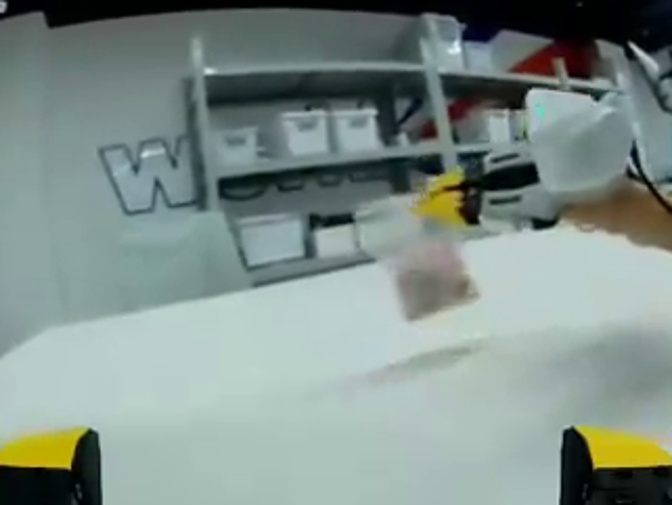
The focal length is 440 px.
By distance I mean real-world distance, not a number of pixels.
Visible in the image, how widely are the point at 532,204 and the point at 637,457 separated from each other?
0.274m

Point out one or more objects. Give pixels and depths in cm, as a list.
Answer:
- white table [281,451]: 27.1 cm
- bag [432,277]: 39.9 cm

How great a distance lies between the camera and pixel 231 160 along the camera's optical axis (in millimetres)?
2468

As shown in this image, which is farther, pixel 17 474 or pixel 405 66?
pixel 405 66

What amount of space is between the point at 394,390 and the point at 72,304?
105.41 inches

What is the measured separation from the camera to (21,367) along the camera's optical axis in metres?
0.582

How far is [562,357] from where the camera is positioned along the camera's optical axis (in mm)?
333

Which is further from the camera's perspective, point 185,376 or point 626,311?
point 185,376

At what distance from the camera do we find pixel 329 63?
2.580 m

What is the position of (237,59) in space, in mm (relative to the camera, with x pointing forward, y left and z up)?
(3007, 724, 1415)

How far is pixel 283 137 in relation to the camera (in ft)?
7.966

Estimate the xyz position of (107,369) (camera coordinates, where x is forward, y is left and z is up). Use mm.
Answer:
(533, 308, -161)

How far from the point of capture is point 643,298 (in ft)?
1.382

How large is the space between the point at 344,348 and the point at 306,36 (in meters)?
3.323

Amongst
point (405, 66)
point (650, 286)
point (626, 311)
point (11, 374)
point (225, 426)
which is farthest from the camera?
point (405, 66)

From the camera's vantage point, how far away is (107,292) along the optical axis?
2.539 m

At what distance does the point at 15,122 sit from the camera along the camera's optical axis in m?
2.185

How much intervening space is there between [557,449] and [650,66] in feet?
7.115
